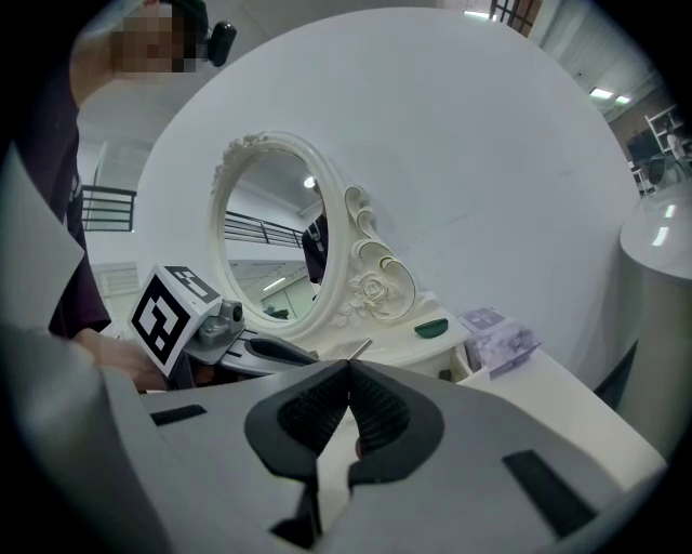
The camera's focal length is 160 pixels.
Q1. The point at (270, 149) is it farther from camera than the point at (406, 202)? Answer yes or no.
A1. yes

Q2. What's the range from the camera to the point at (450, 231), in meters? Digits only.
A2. 0.335

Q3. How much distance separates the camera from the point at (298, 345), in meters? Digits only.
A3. 0.425

